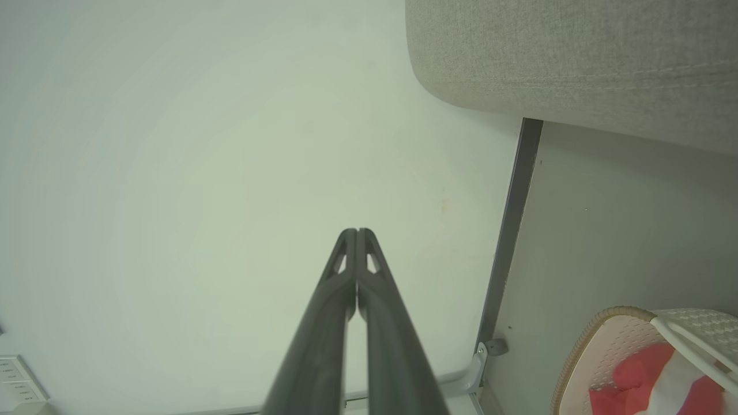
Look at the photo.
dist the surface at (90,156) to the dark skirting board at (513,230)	90.2 cm.
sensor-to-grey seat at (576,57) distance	15.1 cm.
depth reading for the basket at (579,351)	38.5 cm.
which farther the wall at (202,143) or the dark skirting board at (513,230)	The dark skirting board.
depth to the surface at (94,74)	43.2 cm.
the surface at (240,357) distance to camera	76.1 cm.
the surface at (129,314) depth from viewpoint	63.9 cm.
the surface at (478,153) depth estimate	60.6 cm.
